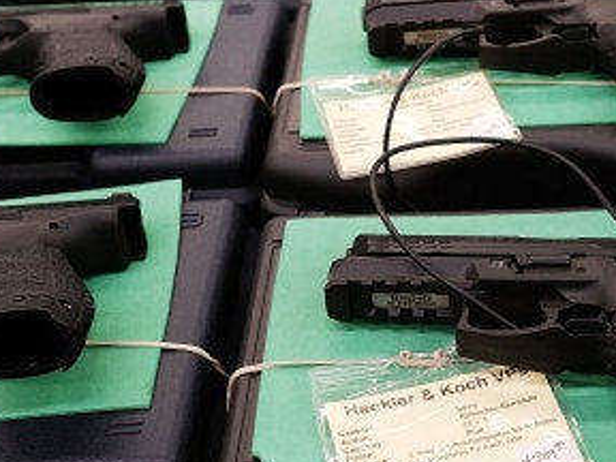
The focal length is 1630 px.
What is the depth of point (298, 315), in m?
0.71
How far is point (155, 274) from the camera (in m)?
0.73
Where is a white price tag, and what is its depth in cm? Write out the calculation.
Pixel: (413, 122)
Endpoints: (326, 137), (501, 108)
Span in pixels = √((501 - 326)² + (137 - 108)²) = 177 px
Physical span ≈ 8.8 cm
Depth = focal length · physical span / span in pixels = 1630 · 8.8 / 177 = 81.0 cm
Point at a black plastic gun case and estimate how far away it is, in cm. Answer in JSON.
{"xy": [535, 176], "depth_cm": 79.0}
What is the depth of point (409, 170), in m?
0.78
